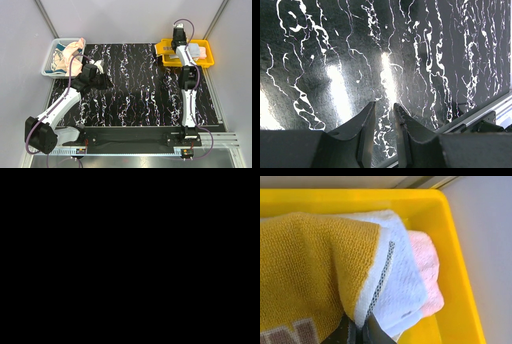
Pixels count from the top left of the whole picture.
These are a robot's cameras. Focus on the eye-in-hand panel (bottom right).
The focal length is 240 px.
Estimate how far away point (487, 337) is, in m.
0.32
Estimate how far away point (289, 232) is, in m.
0.13
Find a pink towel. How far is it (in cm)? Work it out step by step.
Pixel: (428, 259)
Opposite edges: (421, 231), (434, 313)
Size in the image = sqrt((434 - 421)^2 + (313 - 231)^2) = 83 px
Actual size ≈ 10.8 cm
Distance = focal length * actual size / size in the image = 240 * 10.8 / 83 = 31.2 cm
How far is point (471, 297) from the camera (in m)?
0.30
